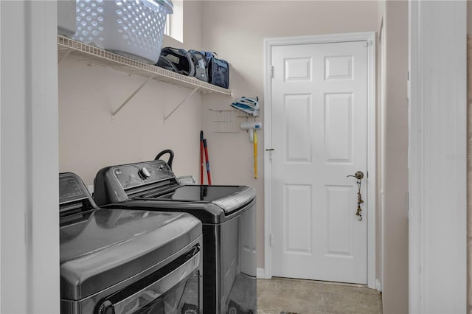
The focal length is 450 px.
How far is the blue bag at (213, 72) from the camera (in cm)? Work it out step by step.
Edge pixels: (212, 51), (222, 87)
True size ≈ 29.7 cm
Size in the image = √((222 − 212)² + (87 − 51)²) = 37 px
Depth = focal length × true size ÷ size in the image = 450 × 29.7 ÷ 37 = 361.2 cm
